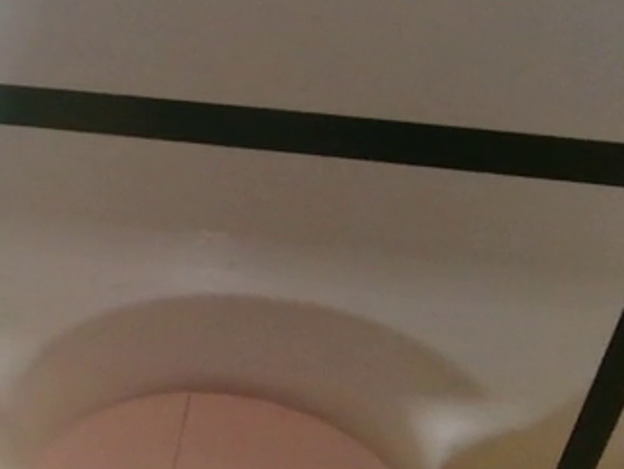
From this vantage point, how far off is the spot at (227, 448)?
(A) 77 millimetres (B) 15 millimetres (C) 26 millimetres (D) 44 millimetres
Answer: (A)
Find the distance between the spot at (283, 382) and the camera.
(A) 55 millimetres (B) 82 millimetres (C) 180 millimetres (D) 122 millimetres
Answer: (B)
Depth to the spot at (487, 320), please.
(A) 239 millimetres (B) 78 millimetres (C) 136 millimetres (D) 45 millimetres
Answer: (B)
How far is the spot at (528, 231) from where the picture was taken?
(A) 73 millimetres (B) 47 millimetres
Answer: (A)
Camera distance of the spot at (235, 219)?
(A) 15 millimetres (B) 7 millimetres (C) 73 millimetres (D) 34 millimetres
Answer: (C)
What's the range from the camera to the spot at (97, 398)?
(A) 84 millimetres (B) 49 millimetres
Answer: (A)
